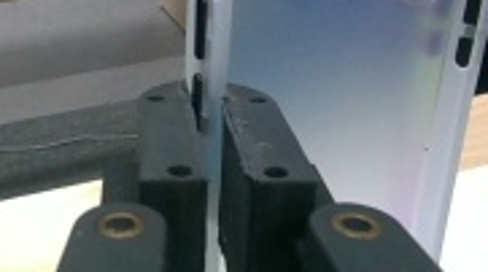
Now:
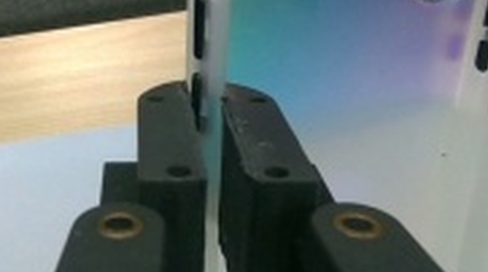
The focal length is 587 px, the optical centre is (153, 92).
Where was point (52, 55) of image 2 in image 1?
[1, 221]
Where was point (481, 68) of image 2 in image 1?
moved
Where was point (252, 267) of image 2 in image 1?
on the gripper
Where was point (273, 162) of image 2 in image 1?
on the gripper
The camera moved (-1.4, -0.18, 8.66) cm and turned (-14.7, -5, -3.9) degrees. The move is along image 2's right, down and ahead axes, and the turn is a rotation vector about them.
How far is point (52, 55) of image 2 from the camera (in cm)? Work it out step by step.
In image 1: (1, 221)
Lens distortion: small
Without the rotation = (1, 221) rotated by (14.7, 5, 3.9) degrees = (54, 59)
Parallax in y = 59 − 55 = 4 px, too small to triangulate
Depth ≈ 34.2 cm
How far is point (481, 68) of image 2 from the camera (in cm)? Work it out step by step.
In image 1: it moved, so can't triangulate
Depth ≈ 12.3 cm
